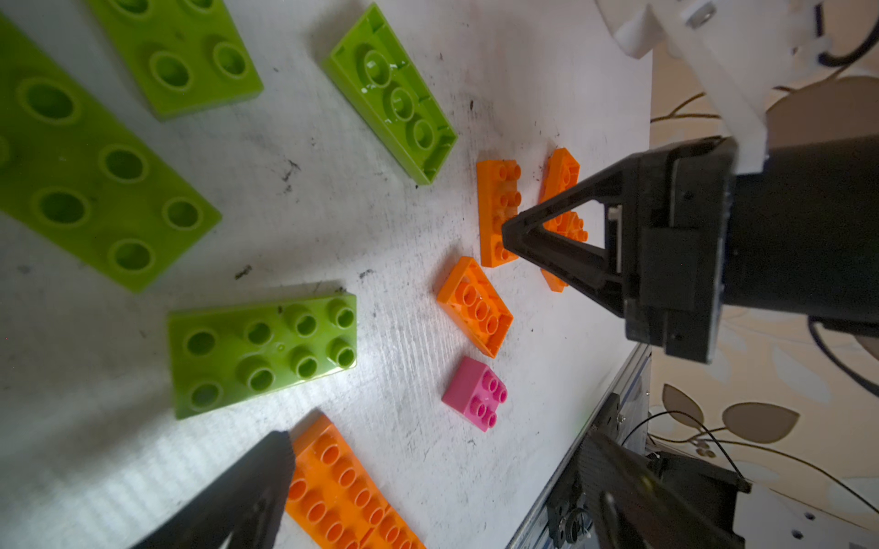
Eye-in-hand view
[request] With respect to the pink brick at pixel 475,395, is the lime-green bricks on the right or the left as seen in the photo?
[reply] left
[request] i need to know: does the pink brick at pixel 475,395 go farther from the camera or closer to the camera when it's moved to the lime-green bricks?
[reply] closer
